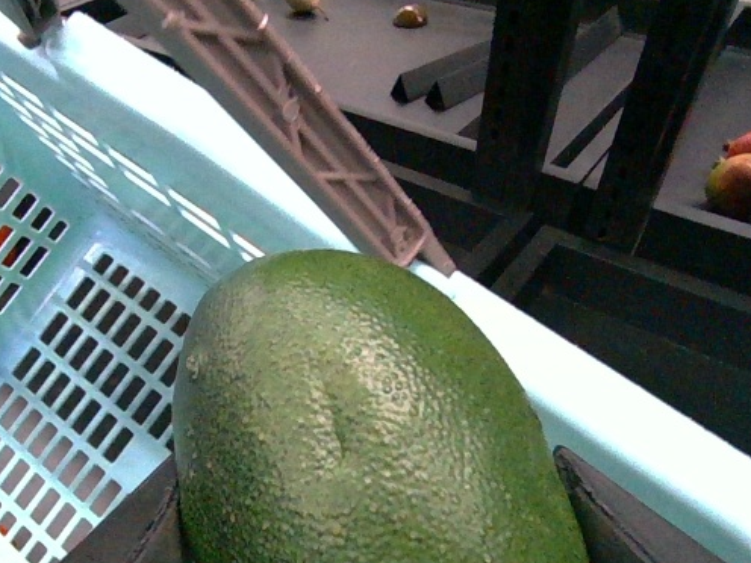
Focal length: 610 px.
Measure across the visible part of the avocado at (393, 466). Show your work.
Real size ≈ 5.2 cm
Edge pixels: (177, 466), (554, 466)
Apparent size = 554 − 177 = 377 px
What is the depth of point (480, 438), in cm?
7.3
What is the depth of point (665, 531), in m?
0.075
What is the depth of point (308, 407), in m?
0.073
